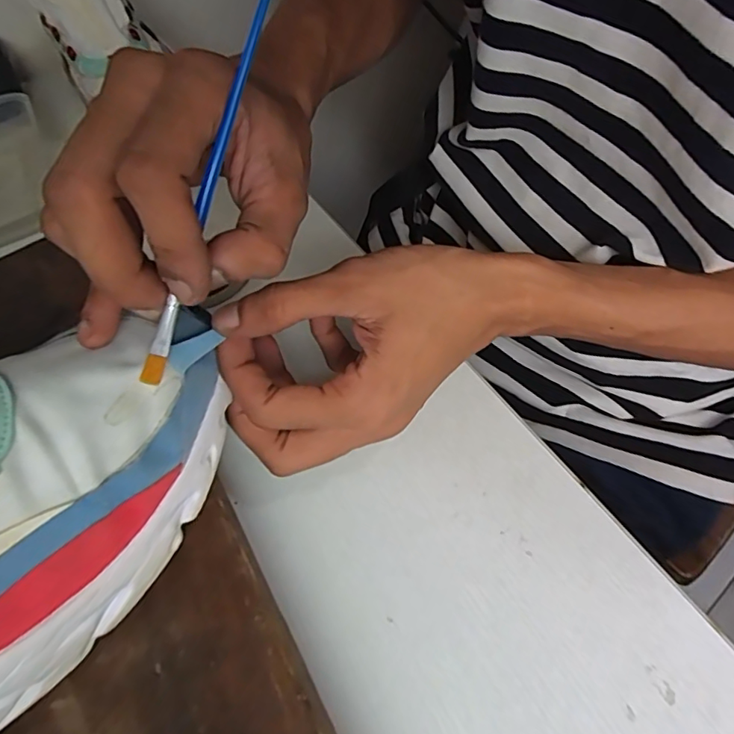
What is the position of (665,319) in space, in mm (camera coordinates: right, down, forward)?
(147, -23, 225)

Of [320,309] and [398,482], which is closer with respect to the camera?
[320,309]

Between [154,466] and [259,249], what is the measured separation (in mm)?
90

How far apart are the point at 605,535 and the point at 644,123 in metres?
0.198

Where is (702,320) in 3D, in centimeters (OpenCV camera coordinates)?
(16.5, -2.2, 22.4)

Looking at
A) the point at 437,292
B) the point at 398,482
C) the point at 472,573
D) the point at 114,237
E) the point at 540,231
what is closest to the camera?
the point at 114,237

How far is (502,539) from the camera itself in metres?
0.247

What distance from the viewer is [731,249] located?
0.204m

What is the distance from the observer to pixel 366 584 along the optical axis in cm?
25.2

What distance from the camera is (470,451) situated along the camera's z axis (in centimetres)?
27.1

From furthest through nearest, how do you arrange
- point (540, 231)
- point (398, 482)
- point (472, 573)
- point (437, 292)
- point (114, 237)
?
point (540, 231) → point (398, 482) → point (472, 573) → point (437, 292) → point (114, 237)

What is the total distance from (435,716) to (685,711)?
0.319 feet

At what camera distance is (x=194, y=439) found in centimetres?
22.6

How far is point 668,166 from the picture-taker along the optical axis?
212 mm

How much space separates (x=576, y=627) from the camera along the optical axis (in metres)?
0.223

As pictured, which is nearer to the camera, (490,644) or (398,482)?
(490,644)

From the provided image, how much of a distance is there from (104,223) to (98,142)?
0.027m

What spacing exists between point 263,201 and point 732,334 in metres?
0.228

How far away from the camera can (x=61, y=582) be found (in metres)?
0.196

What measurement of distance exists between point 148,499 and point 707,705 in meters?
0.228

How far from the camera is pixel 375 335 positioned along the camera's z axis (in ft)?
0.720

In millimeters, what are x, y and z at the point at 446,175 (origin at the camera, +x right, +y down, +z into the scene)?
(59, -139, 342)
